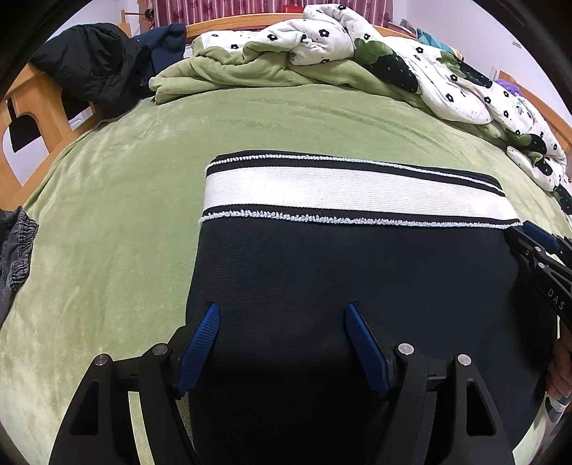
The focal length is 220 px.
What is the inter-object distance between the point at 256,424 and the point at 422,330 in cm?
10.2

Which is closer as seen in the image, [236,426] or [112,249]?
[236,426]

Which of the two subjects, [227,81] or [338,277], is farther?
[227,81]

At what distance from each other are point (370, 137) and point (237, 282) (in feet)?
0.965

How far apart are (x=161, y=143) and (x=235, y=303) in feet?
1.023

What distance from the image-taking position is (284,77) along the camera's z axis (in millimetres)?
433

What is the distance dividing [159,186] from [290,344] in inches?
8.70

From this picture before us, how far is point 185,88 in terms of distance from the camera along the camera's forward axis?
433 millimetres

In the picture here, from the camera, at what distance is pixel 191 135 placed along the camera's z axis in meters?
0.290

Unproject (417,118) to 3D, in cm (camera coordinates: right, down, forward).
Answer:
(30.7, -29.5, 36.5)

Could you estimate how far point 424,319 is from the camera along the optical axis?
10.4 cm

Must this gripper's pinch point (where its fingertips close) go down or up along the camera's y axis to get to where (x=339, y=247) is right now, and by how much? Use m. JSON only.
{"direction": "up", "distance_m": 0.036}

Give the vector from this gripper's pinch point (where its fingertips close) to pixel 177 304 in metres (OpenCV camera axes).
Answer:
(-0.074, 0.005, 0.009)

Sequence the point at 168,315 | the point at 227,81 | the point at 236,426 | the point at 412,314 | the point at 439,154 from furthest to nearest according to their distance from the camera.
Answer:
1. the point at 227,81
2. the point at 439,154
3. the point at 168,315
4. the point at 412,314
5. the point at 236,426

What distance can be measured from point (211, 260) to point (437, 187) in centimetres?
16.0

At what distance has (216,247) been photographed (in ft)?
0.402

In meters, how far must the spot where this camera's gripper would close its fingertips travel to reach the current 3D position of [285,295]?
0.022

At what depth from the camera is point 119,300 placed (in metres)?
0.140

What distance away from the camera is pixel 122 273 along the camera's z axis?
154mm

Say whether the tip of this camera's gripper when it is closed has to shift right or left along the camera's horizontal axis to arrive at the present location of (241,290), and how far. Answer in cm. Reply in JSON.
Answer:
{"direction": "left", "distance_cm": 2.1}

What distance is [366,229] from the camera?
0.398 feet

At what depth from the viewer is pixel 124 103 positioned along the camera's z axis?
1.445ft

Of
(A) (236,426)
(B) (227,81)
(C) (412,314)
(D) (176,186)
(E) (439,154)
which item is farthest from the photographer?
(B) (227,81)

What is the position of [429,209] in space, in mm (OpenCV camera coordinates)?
(98, -26, 121)

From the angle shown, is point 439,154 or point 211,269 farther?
point 439,154

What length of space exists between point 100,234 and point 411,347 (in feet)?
0.915

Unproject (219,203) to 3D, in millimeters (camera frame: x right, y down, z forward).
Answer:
(-39, -28, 130)
